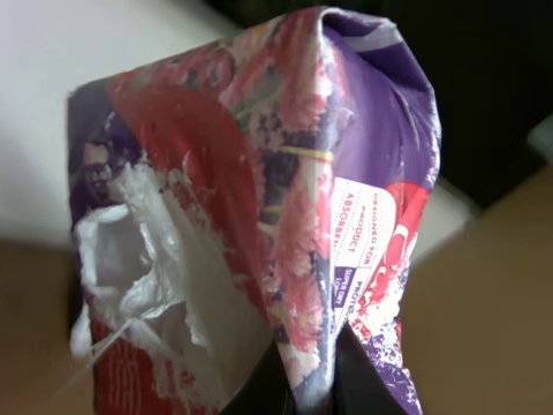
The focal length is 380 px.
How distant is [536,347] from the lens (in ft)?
2.447

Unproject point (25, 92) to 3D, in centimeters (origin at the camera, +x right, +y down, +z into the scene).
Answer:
(-24.8, -11.4, 39.2)

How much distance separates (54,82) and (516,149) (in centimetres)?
98.2

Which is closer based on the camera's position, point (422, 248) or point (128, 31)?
point (128, 31)

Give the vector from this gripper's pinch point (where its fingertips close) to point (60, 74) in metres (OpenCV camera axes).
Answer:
(-0.220, -0.165, 0.292)

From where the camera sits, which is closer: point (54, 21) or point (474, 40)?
point (54, 21)

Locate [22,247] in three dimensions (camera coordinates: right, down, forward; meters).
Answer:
(-0.345, 0.054, 0.538)

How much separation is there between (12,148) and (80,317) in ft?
0.737

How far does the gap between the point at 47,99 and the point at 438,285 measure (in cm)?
91.4

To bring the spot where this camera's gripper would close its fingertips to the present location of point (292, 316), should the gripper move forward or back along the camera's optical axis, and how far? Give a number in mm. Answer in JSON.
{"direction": "back", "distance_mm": 30}

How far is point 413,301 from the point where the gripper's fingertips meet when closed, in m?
0.996

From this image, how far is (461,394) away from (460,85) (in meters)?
0.699

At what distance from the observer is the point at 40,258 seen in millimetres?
544

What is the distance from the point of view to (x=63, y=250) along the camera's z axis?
22.56 inches

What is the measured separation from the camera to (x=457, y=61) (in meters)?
0.716

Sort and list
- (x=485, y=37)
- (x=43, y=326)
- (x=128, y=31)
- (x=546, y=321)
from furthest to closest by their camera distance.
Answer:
1. (x=546, y=321)
2. (x=485, y=37)
3. (x=43, y=326)
4. (x=128, y=31)

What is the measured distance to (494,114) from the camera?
827 millimetres

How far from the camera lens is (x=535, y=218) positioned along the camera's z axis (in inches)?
32.36

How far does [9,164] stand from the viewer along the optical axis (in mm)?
448

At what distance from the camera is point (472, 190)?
3.212 feet

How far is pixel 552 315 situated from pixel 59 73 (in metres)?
0.945

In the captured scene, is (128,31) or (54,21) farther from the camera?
(128,31)

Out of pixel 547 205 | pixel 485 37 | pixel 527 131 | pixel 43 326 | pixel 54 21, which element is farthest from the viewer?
pixel 527 131

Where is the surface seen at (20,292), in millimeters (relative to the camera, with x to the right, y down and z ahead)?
(-323, 107, 499)

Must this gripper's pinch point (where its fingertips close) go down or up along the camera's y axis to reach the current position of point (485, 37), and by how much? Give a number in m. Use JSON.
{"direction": "up", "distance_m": 0.364}

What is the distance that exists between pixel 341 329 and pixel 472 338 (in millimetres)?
929

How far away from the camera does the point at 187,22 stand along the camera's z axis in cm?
42.5
